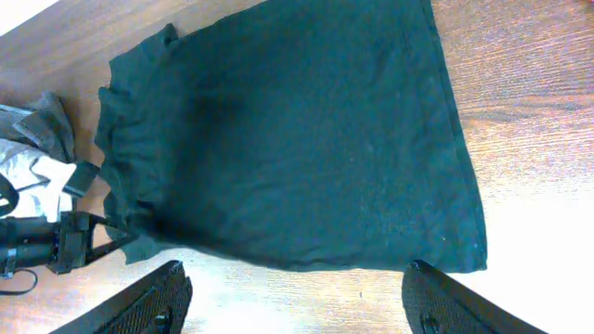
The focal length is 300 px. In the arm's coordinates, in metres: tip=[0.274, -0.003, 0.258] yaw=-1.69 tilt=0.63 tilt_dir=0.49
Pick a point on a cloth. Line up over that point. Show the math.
Cloth: pixel (288, 166)
Going straight down, the gripper lands at: (386, 214)
Error right in the image ≈ -0.123 m
Error up in the image ≈ 0.058 m
Image right, in the arm's axes = (cos(yaw), sin(yaw)) = (cos(-1.69), sin(-1.69)) = (-0.119, -0.993)
Image up, in the arm's axes = (-sin(yaw), cos(yaw)) = (0.993, -0.119)
Move = error right × image right + error up × image up = -0.123 × (-0.119, -0.993) + 0.058 × (0.993, -0.119) = (0.072, 0.115) m
New position = tip + move = (0.274, -0.003) + (0.072, 0.115) = (0.346, 0.112) m
Distance to move = √(0.072² + 0.115²) = 0.136 m
Lined up before moving (within 0.02 m)? 0.136 ≥ 0.02, so no
